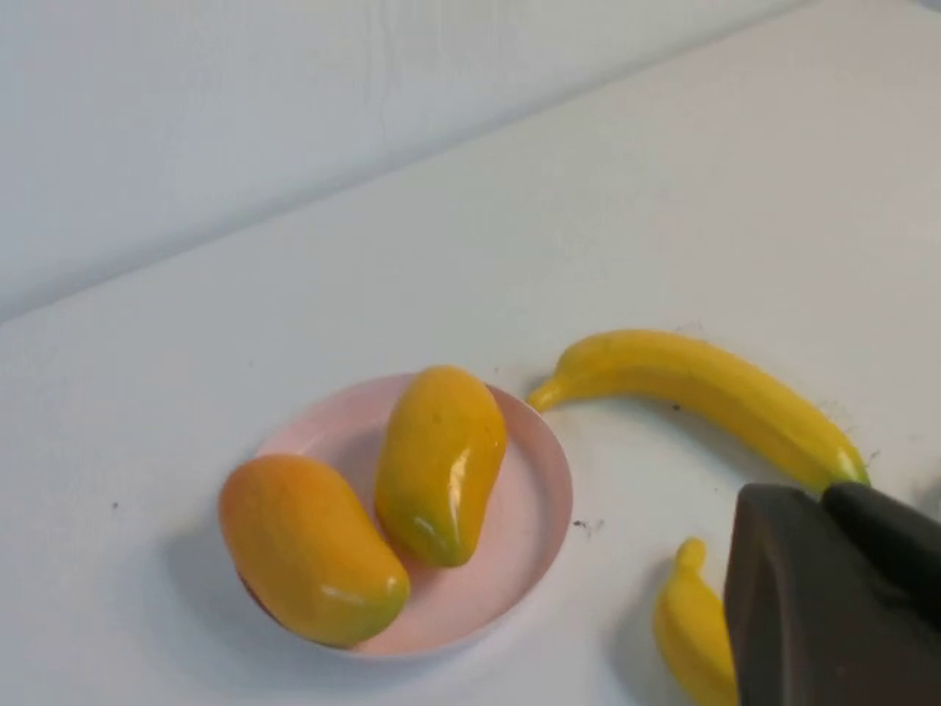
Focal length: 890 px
<question>From this photo, how wide is one of the mangoes?
A) 6.5 cm B) 3.4 cm</question>
<answer>A</answer>
